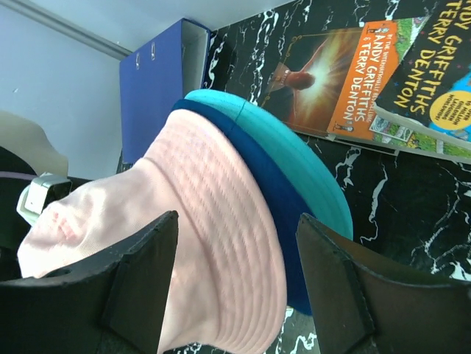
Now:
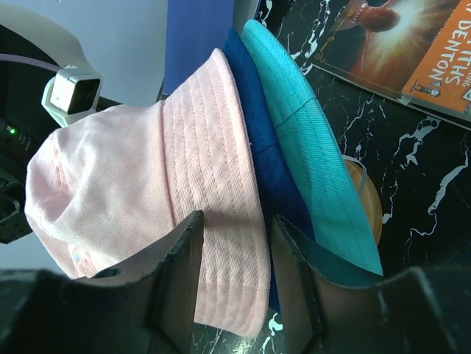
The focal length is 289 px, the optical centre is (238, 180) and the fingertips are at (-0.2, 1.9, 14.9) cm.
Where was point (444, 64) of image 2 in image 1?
[351, 108]
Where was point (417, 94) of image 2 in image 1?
[338, 132]
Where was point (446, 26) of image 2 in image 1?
[346, 82]
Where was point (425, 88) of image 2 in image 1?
[343, 127]
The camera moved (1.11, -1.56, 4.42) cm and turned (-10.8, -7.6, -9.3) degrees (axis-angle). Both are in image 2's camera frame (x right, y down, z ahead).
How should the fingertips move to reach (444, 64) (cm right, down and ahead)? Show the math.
Same point in image 1: (351, 108)
Lens distortion: small, but the point shifts too little to triangulate reliably
Depth ~ 22.6 cm
Right of the camera ~ 16.4 cm
Down from the camera ~ -9.2 cm
From the fingertips = (right, down, depth) - fingertips = (16.4, -9.2, 22.6) - (-0.2, 1.9, 14.9) = (16.6, -11.1, 7.7) cm
Would closing now pinch that exact spot? no
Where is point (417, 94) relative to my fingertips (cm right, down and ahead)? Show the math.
Same point in image 1: (338, 132)
Lens distortion: small, but the point shifts too little to triangulate reliably
Depth ~ 23.6 cm
Right of the camera ~ 14.8 cm
Down from the camera ~ -7.1 cm
From the fingertips = (right, down, depth) - fingertips = (14.8, -7.1, 23.6) - (-0.2, 1.9, 14.9) = (15.0, -9.0, 8.7) cm
Would closing now pinch that exact spot? no
